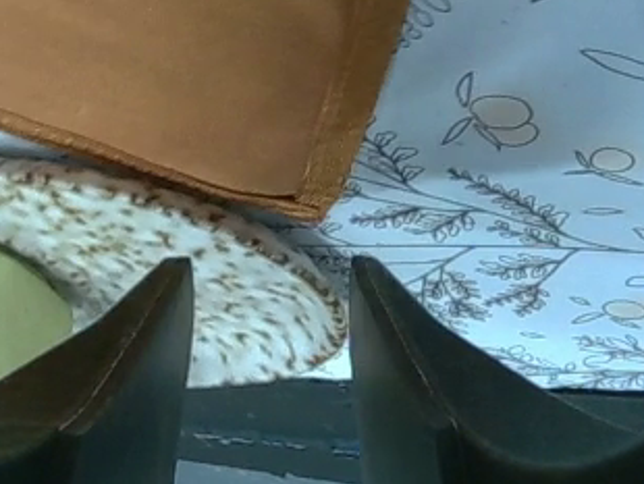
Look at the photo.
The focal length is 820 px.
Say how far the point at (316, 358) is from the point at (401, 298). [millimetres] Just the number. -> 97
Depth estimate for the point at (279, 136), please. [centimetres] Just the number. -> 14.9
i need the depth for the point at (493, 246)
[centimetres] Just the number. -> 16.9
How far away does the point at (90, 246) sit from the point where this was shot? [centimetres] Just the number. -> 20.4
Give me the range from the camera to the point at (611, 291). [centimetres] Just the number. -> 17.3
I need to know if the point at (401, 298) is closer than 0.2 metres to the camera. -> Yes.
